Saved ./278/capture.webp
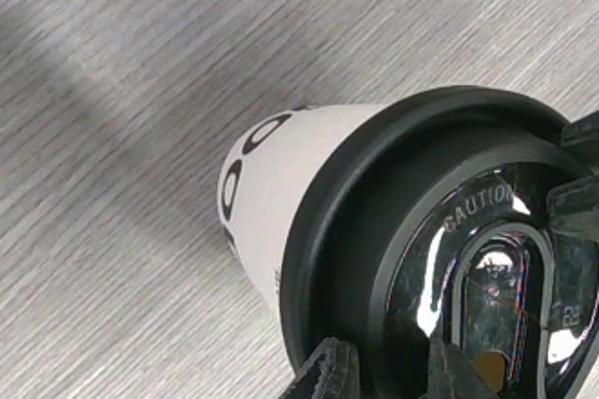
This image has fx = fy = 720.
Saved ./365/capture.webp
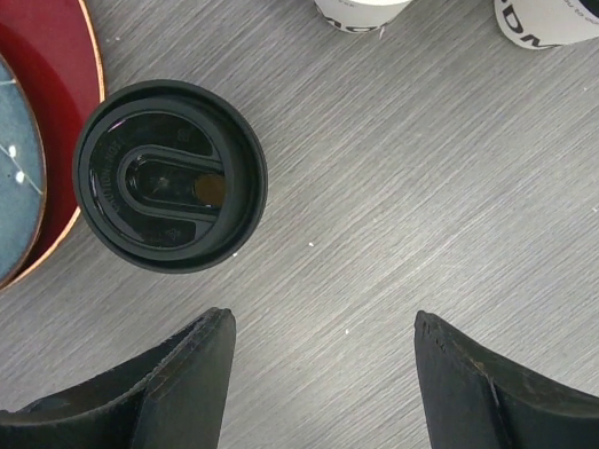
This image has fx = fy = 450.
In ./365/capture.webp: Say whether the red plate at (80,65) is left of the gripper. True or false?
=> true
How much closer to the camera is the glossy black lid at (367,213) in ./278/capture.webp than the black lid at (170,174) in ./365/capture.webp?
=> 5.7 cm
